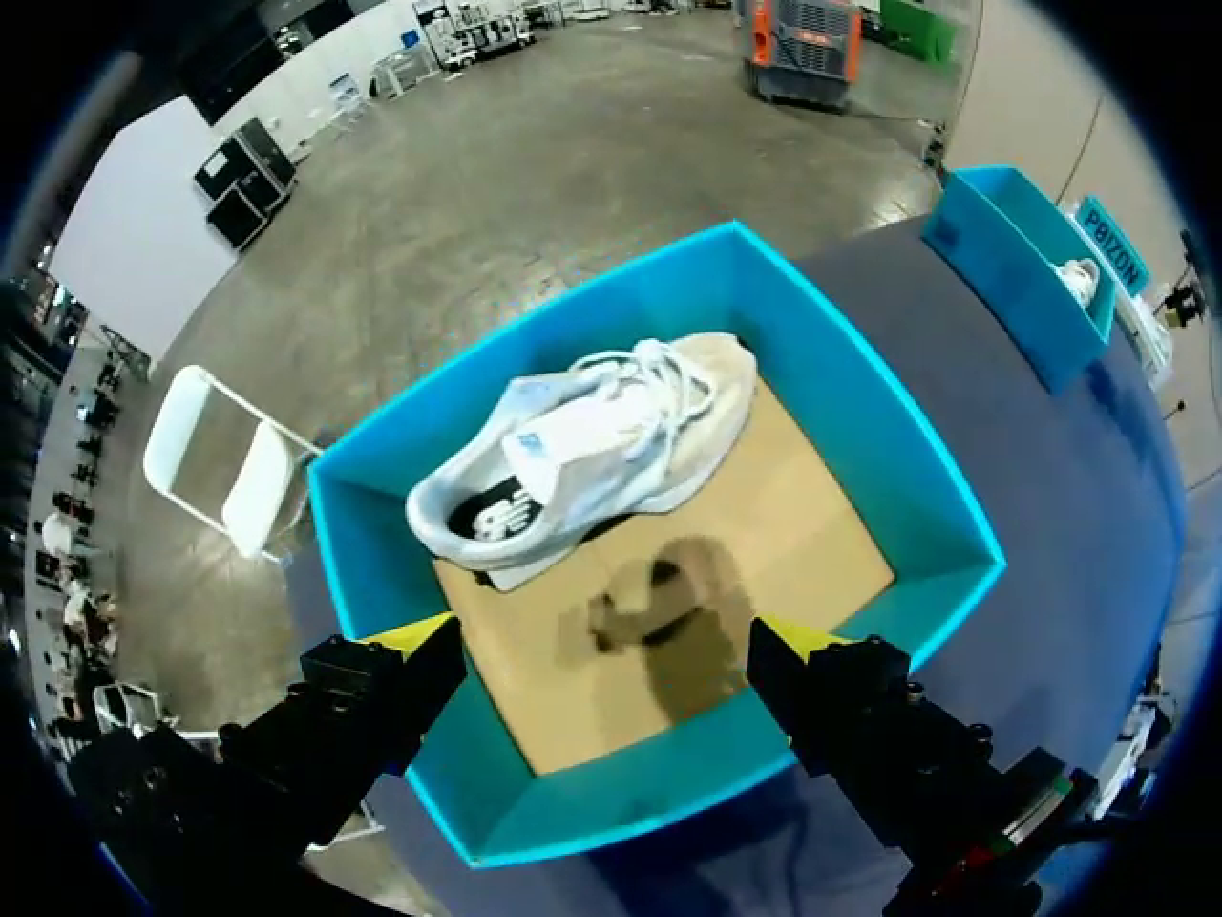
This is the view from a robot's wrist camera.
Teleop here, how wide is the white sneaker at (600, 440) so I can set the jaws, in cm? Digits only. 10.4
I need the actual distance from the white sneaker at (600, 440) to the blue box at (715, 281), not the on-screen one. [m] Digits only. 0.161
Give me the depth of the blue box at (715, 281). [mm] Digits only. 290
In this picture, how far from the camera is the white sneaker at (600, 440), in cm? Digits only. 26.0
